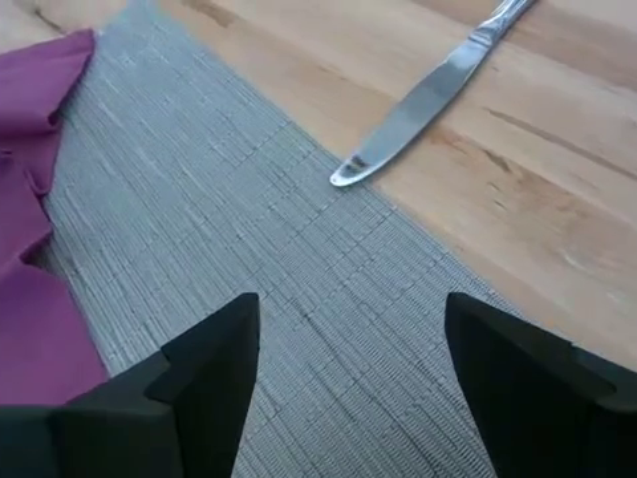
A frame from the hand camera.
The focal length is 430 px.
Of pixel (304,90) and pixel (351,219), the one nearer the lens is pixel (351,219).
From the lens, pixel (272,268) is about 7.9 inches away.
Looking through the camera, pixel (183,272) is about 8.3 inches away.
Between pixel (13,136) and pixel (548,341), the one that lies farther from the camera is pixel (13,136).
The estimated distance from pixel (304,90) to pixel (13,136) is 7.6 inches.
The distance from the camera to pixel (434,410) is 6.3 inches.
